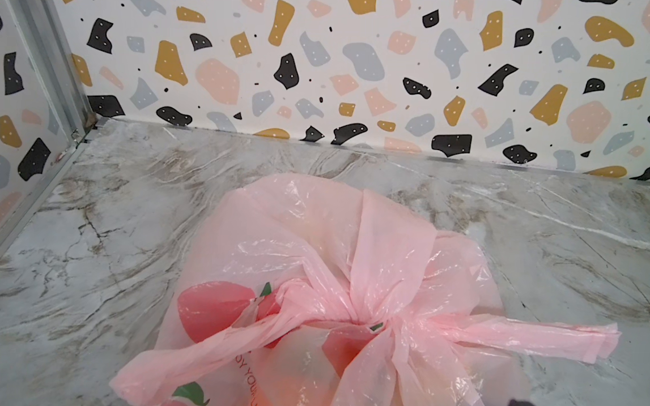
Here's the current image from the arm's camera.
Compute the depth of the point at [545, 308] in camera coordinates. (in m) 0.376 m
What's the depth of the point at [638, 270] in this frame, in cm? 42.3 cm
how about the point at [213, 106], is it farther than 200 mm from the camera yes
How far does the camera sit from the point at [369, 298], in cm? 24.1 cm
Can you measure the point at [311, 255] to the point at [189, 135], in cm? 33.5 cm
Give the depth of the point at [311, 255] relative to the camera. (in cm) 24.6 cm
